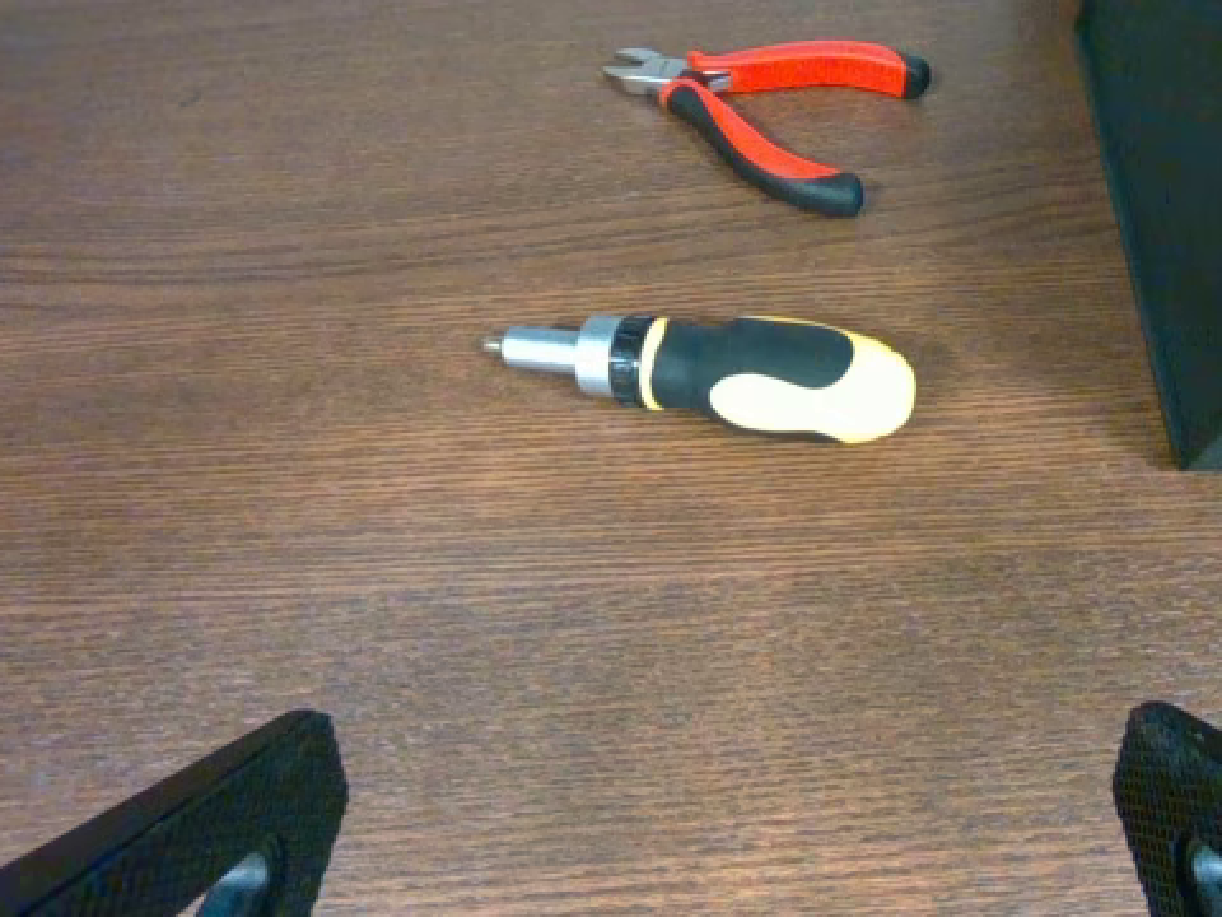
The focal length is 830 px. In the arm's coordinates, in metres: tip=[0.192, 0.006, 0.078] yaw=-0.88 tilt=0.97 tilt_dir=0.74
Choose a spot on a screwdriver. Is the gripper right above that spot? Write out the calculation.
Screwdriver: at (775, 373)
Going straight down, the gripper lands at: (760, 832)
Gap right in the picture ≈ 0.006 m
Gap up in the picture ≈ 0.098 m
Picture right, in the arm's axes = (cos(yaw), sin(yaw)) = (cos(-0.88), sin(-0.88)) = (0.637, -0.771)
Picture up, in the arm's axes = (-sin(yaw), cos(yaw)) = (0.771, 0.637)
Move = gap right × picture right + gap up × picture up = 0.006 × (0.637, -0.771) + 0.098 × (0.771, 0.637) = (0.079, 0.058) m
New position = tip + move = (0.192, 0.006) + (0.079, 0.058) = (0.271, 0.064) m
Length of the move = √(0.079² + 0.058²) = 0.098 m
Lined up (within 0.02 m)? 0.098 ≥ 0.02, so no
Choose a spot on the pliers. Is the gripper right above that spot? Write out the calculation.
Pliers: at (861, 64)
Going straight down, the gripper lands at: (760, 832)
Gap right in the picture ≈ 0.037 m
Gap up in the picture ≈ 0.235 m
Picture right, in the arm's axes = (cos(yaw), sin(yaw)) = (cos(-0.88), sin(-0.88)) = (0.637, -0.771)
Picture up, in the arm's axes = (-sin(yaw), cos(yaw)) = (0.771, 0.637)
Move = gap right × picture right + gap up × picture up = 0.037 × (0.637, -0.771) + 0.235 × (0.771, 0.637) = (0.205, 0.121) m
New position = tip + move = (0.192, 0.006) + (0.205, 0.121) = (0.397, 0.127) m
Length of the move = √(0.205² + 0.121²) = 0.238 m
Lined up (within 0.02 m)? 0.238 ≥ 0.02, so no
